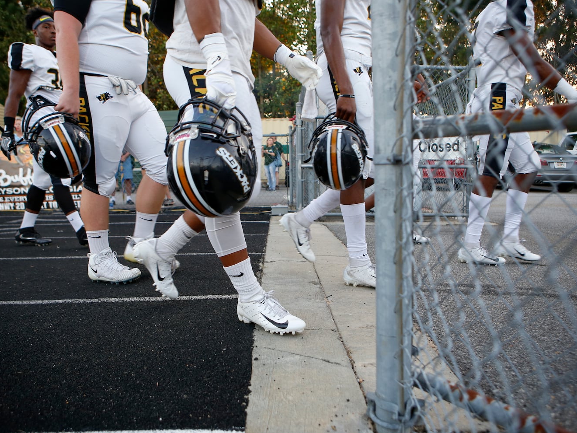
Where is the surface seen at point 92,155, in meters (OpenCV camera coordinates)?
(-1.37, -0.43, 2.64)

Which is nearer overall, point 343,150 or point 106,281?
point 343,150

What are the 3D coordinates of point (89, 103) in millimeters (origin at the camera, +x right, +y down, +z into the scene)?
(-1351, -769, 2563)

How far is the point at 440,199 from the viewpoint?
17.3 feet

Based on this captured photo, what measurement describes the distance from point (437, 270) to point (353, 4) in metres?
2.01

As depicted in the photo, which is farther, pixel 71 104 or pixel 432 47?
pixel 71 104

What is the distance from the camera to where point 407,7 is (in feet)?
3.36

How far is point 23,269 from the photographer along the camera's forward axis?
11.2 ft

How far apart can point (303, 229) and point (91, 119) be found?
5.61 feet

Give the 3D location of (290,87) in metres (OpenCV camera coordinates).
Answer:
(0.08, -8.00, 23.86)

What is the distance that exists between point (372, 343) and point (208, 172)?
3.53 feet

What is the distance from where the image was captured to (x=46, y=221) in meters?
7.03

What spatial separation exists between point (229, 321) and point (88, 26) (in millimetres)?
2139

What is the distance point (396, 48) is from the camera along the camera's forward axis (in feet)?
3.42

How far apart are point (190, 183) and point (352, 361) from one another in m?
1.00

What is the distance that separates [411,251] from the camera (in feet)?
3.61

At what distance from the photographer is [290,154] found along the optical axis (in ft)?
23.0

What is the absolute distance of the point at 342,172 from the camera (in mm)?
2204

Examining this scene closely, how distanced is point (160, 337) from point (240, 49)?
1502 mm

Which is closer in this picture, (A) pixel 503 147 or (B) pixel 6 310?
(B) pixel 6 310

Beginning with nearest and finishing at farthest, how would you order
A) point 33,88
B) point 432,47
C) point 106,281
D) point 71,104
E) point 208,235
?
point 432,47
point 208,235
point 71,104
point 106,281
point 33,88

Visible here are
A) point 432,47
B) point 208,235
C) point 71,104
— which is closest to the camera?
point 432,47

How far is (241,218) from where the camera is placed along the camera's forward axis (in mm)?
6701
